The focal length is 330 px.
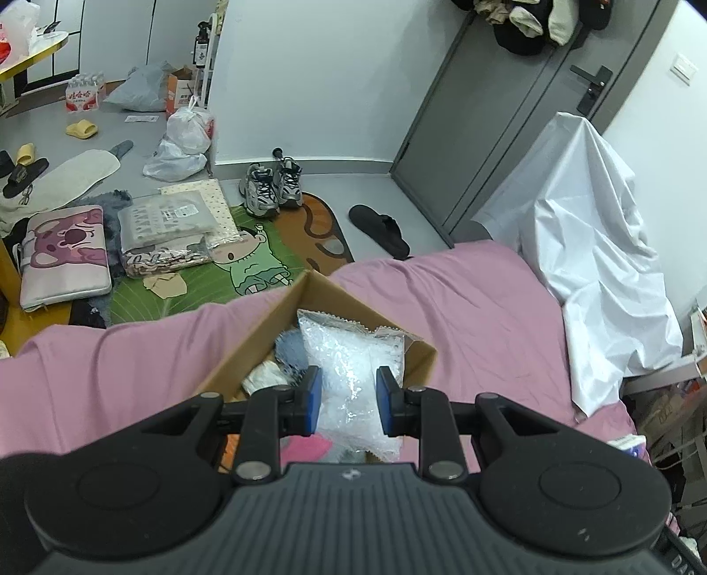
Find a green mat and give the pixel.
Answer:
[199,274]

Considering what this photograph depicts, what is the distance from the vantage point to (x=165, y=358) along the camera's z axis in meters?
0.298

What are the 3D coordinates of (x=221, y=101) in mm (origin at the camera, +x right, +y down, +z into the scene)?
(-458, -686, 956)

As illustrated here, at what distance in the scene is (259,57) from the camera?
0.886 meters

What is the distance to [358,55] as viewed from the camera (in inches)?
40.15

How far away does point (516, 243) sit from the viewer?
2.301 ft

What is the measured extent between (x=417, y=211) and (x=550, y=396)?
1.208 m

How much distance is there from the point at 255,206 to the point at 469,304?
0.835 m

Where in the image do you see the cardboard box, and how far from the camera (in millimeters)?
[265,327], 291 millimeters

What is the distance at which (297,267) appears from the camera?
103.6 centimetres

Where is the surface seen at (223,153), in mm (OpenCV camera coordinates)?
(-492, -551, 1130)

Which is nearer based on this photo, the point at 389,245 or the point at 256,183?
the point at 256,183

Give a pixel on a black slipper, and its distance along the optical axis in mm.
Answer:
[380,230], 1215 mm

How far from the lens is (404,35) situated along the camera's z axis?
995 millimetres

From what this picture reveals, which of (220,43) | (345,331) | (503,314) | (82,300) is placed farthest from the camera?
(220,43)

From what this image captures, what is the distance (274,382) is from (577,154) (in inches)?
29.77

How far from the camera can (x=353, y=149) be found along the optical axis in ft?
4.654

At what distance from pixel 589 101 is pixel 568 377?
929 millimetres

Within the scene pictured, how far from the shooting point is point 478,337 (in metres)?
0.466

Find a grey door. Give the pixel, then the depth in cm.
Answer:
[499,111], 104.5 cm

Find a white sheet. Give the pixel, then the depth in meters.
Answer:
[592, 266], 0.631 meters

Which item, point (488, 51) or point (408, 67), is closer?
point (488, 51)
